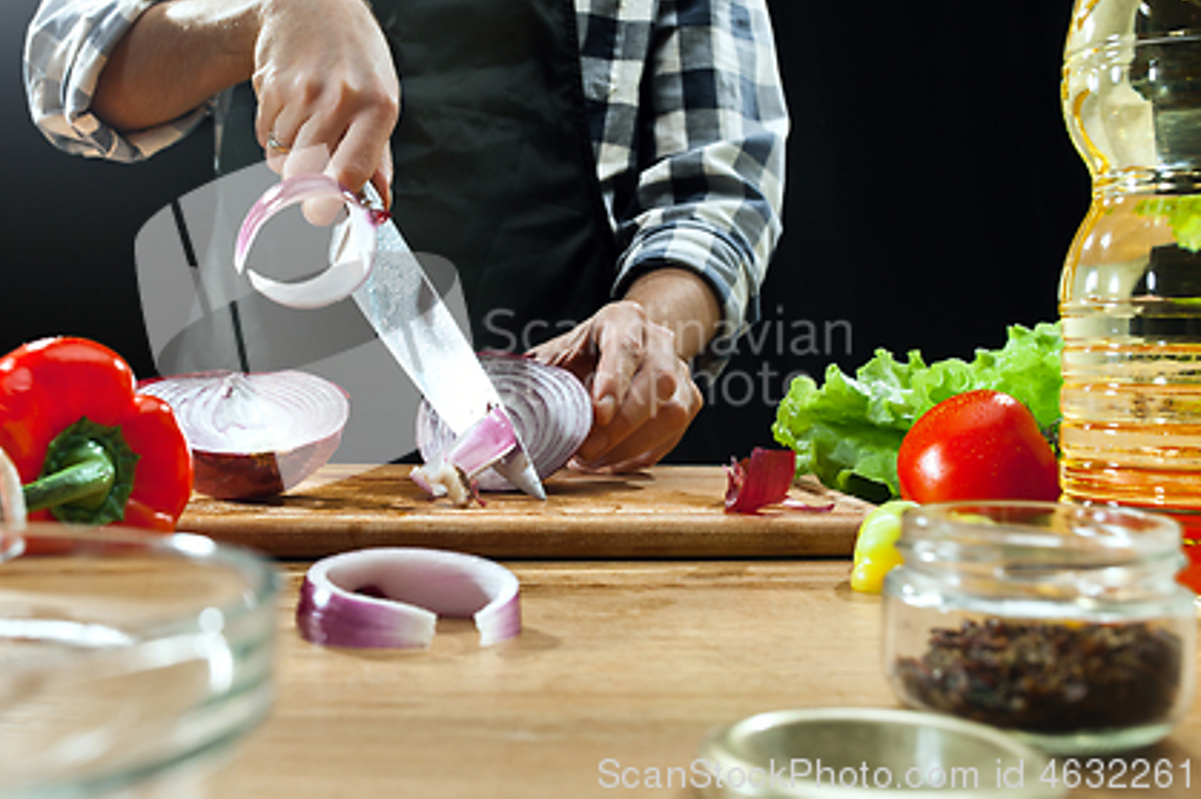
Prompt: I need to know which is nearer the camera, the wooden cutting board @ column 534, row 522 or pixel column 689, row 164.
Response: wooden cutting board @ column 534, row 522

Prompt: How much more remote from the camera is the kitchen knife @ column 434, row 345 than the sliced onion @ column 405, row 597, in mm? Just the number.
Response: 280

Prompt: Determine whether the red bell pepper @ column 78, row 436 is located at a distance greater than 1300 mm from the camera.
Response: no

Prompt: Say the depth of the red tomato @ column 978, row 453. [mm] Just the number.
Response: 634

Prompt: Pixel column 310, row 115 or pixel column 1061, row 602, farther from camera?
Response: pixel column 310, row 115

Prompt: Pixel column 448, row 359 — depth, in mm? Just the number.
Response: 794

Prompt: Estimate the true distance between the red bell pepper @ column 78, row 436 and the kitchen knife @ column 434, row 345. [mm] Just the number.
Response: 223

